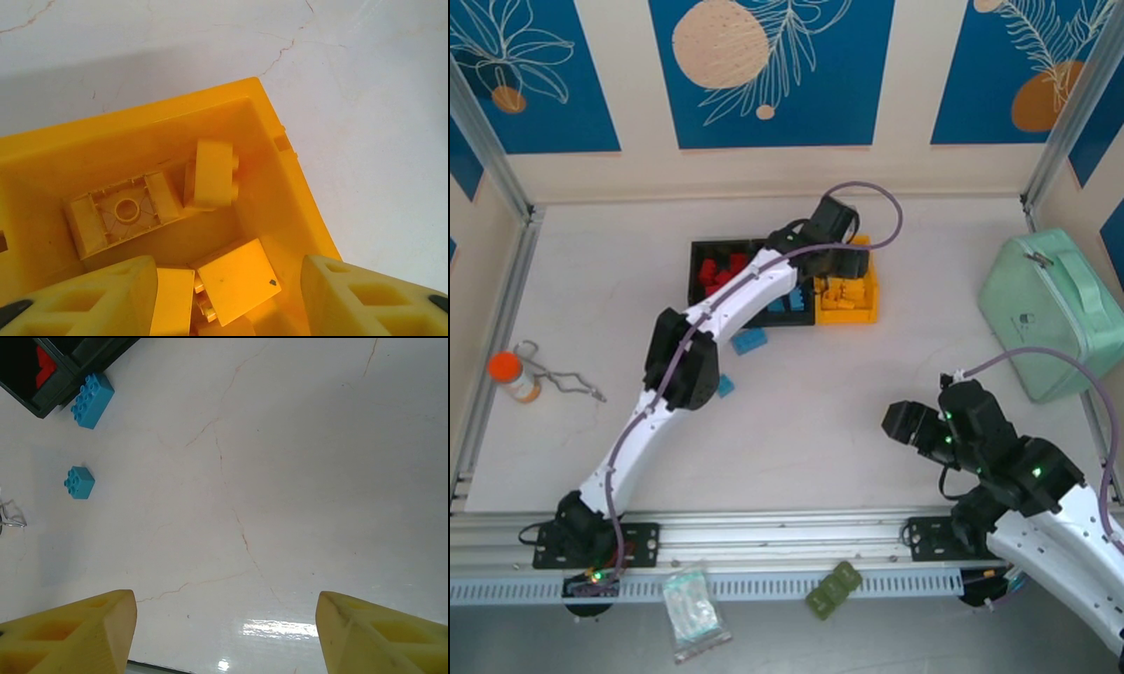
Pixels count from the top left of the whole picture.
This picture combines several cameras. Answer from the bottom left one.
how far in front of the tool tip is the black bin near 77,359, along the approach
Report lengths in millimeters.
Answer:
Roughly 288 mm
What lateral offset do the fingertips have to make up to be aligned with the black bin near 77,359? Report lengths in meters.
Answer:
Left: 0.173 m
